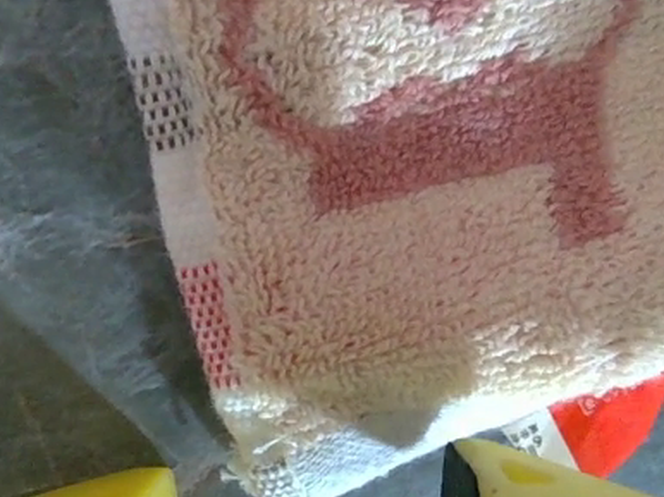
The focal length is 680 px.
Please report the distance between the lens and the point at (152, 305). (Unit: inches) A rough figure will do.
3 in
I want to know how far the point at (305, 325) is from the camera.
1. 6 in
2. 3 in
2.
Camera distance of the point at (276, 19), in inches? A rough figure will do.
3 in
